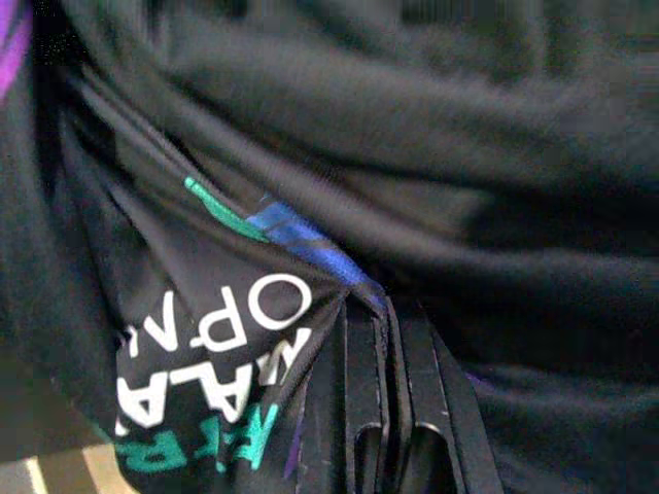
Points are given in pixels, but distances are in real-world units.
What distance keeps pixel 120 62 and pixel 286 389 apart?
85 mm

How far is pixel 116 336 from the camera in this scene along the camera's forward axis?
0.390 feet

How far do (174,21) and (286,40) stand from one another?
0.025m

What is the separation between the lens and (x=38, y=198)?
0.335 ft

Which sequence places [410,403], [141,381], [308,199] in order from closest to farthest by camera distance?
[410,403] → [308,199] → [141,381]

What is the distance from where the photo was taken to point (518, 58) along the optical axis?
0.230 feet

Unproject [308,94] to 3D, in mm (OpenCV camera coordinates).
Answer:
(-4, -28, 77)

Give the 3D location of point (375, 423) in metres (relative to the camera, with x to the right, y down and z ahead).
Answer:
(0.007, 0.029, 0.064)

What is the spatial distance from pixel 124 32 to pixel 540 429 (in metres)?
0.130

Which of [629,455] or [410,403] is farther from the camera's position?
[629,455]

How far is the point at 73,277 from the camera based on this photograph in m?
0.111

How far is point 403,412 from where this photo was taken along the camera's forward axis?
0.219 feet

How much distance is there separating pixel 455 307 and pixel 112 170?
95mm

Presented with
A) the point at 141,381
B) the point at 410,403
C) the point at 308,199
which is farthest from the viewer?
the point at 141,381

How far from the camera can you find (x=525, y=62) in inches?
2.75

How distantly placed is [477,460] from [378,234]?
0.146 feet

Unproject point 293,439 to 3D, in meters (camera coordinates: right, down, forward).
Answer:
(-0.009, 0.050, 0.104)

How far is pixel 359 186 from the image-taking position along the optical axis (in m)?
0.087

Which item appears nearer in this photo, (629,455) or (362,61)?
(362,61)

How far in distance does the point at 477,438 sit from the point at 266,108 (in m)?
0.069

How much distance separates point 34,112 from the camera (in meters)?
0.099

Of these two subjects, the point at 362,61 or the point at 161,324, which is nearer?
the point at 362,61

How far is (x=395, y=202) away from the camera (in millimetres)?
86
